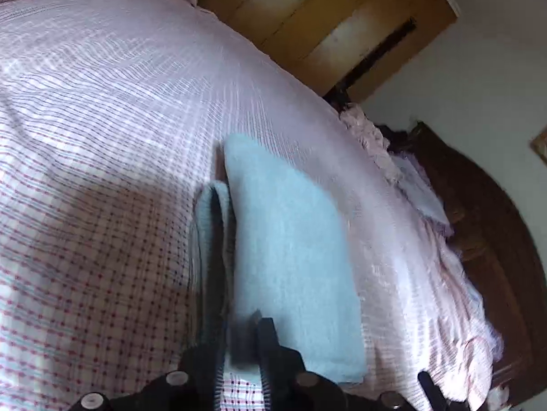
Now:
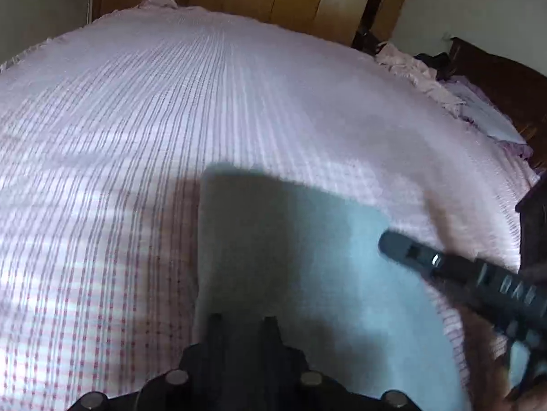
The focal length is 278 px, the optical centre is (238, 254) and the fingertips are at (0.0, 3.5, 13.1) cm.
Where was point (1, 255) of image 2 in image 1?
[59, 130]
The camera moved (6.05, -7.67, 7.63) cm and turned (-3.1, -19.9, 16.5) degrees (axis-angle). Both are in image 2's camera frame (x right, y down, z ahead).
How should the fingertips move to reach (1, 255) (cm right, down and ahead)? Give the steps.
In image 1: (59, 130)
Lens distortion: too large to triangulate
Estimated depth ≈ 14.4 cm
Right of the camera ≈ -16.9 cm
Down from the camera ≈ 0.1 cm
Offset = (right, down, depth) - fingertips = (-16.9, 0.1, 14.4) - (0.0, 3.5, 13.1) = (-16.9, -3.4, 1.3) cm
Between the fingers? no
